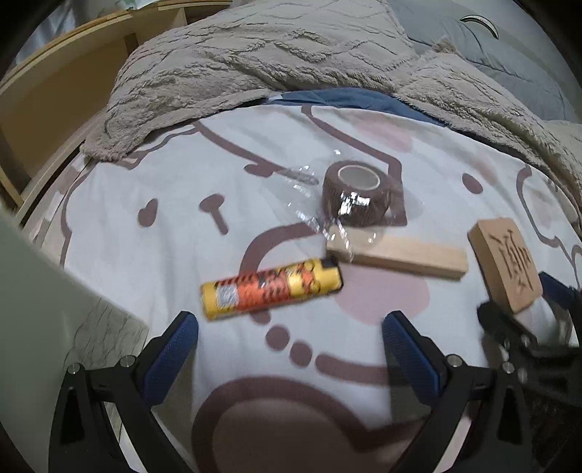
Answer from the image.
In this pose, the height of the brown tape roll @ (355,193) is 2.2 cm.
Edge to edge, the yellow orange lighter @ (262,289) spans 1.9 cm.
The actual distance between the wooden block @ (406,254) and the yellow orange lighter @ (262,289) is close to 8.6 cm.
